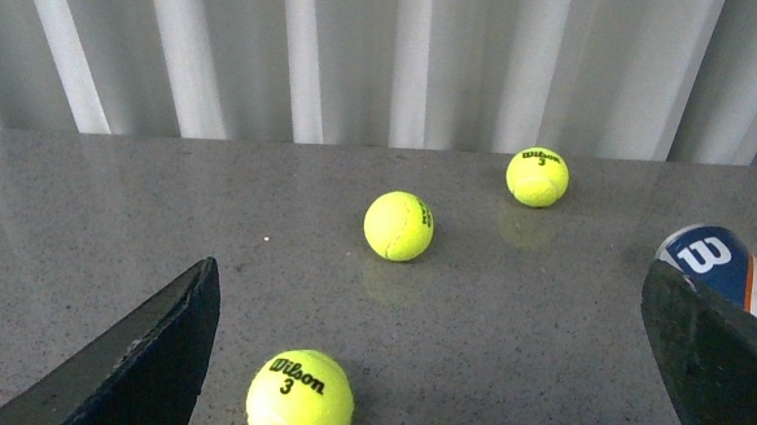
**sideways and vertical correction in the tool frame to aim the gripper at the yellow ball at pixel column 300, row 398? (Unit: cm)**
5.7 left and 20.5 down

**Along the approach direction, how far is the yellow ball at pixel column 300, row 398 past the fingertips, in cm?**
12.4

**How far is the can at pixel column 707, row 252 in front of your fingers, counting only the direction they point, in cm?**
22.0

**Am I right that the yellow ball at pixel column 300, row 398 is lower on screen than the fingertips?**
yes

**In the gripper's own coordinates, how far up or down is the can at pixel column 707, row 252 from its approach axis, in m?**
0.171 down

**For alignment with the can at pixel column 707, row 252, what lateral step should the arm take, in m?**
0.233 right

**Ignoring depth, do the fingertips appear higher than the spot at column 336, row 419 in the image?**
yes

